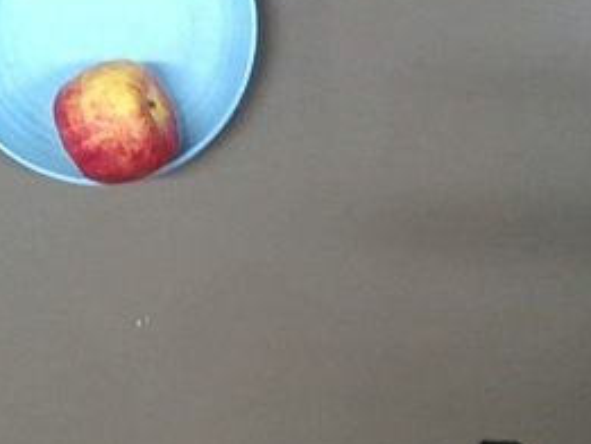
Q1. Turning the photo upside down by flipping it top to bottom, on which side would the apple at x=114, y=114 appear, left or right? Format: JSON
A1. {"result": "left"}

Q2. Which thirds line could the apple at x=114, y=114 reach without crossing the centre of the frame: right or left? Format: JSON
A2. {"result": "left"}

